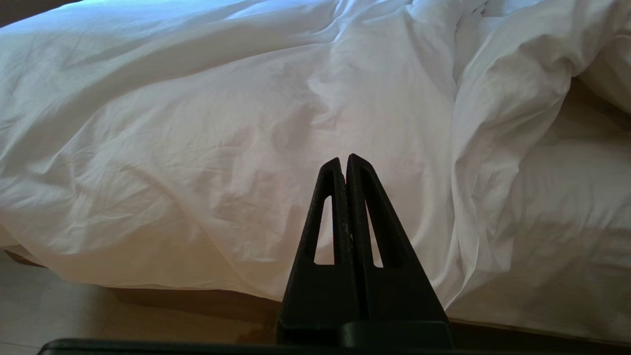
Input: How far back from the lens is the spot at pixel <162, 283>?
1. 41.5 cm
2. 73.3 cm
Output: 1. 41.5 cm
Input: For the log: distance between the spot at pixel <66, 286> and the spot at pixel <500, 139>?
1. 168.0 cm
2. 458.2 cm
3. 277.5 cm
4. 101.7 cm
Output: 4. 101.7 cm
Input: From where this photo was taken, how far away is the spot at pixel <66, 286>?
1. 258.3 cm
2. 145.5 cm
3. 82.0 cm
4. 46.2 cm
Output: 3. 82.0 cm
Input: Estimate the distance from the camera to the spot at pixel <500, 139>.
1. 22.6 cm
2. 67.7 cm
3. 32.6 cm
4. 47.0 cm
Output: 3. 32.6 cm
